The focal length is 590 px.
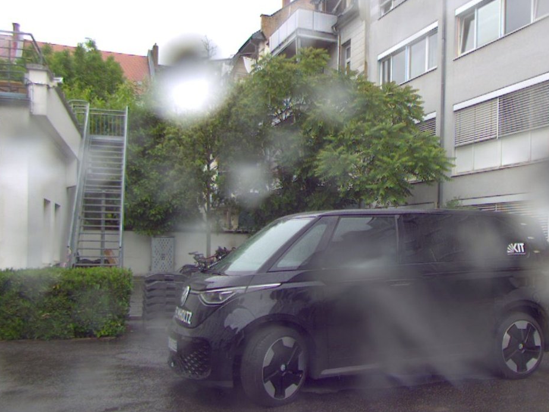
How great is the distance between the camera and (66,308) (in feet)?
29.5

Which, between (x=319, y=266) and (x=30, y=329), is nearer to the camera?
(x=319, y=266)

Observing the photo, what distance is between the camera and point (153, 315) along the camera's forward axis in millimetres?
9616

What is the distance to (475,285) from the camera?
640cm

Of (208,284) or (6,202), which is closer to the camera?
(208,284)

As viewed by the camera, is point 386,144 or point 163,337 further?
point 386,144

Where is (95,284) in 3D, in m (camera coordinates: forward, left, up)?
(9.28, 2.79, -1.18)

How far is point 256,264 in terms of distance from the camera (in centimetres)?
568

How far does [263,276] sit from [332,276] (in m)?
0.77

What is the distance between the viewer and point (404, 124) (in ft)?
61.5

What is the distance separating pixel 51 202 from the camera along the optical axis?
15.3 m

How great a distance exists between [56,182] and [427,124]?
502 inches

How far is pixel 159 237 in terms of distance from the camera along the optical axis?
21804 mm

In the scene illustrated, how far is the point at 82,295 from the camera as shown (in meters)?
9.06

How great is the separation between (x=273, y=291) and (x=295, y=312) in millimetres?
288

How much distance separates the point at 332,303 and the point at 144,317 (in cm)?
477

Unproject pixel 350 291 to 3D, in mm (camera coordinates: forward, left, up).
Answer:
(5836, -766, -830)

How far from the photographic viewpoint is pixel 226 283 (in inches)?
223

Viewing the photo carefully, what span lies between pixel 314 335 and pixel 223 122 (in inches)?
543

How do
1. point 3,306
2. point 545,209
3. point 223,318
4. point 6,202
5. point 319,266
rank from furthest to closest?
point 545,209
point 6,202
point 3,306
point 319,266
point 223,318

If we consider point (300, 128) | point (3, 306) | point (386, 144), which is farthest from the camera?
point (300, 128)

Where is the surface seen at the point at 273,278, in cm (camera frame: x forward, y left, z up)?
(566, 0, -68)

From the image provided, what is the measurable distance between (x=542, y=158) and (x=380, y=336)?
1167 cm
